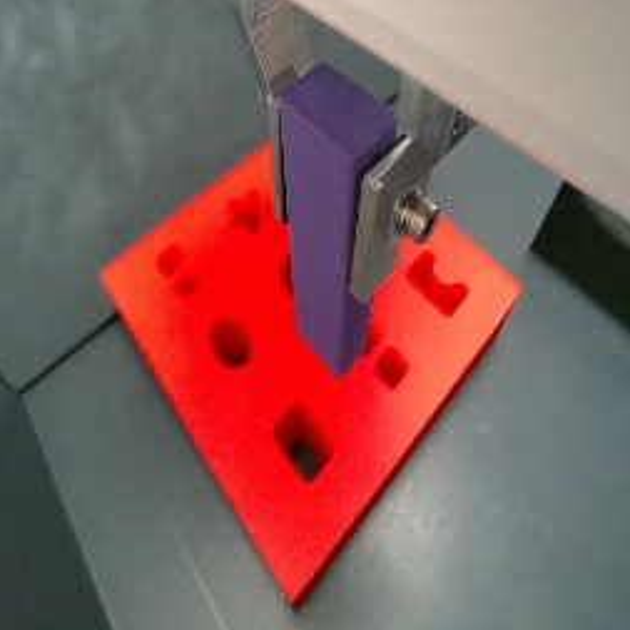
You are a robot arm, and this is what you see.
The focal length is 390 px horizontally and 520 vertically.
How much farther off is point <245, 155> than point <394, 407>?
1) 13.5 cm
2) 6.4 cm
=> 1
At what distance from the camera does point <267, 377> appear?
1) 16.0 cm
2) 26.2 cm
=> 2
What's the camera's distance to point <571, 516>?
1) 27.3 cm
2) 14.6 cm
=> 1
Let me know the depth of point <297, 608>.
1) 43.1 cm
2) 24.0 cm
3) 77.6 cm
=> 2
